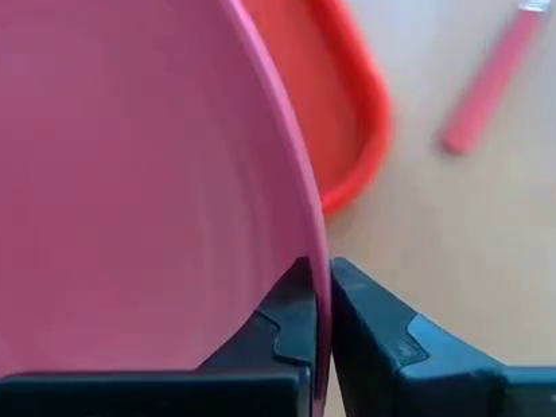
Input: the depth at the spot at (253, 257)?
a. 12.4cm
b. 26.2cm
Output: a. 12.4cm
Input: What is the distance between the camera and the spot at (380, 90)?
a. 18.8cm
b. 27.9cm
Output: b. 27.9cm
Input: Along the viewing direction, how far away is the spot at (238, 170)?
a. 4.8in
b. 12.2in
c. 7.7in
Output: a. 4.8in
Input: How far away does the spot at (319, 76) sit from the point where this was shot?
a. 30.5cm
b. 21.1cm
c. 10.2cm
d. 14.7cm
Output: a. 30.5cm
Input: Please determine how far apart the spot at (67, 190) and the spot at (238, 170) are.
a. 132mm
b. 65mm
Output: b. 65mm
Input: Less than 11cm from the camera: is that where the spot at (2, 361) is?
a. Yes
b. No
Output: b. No
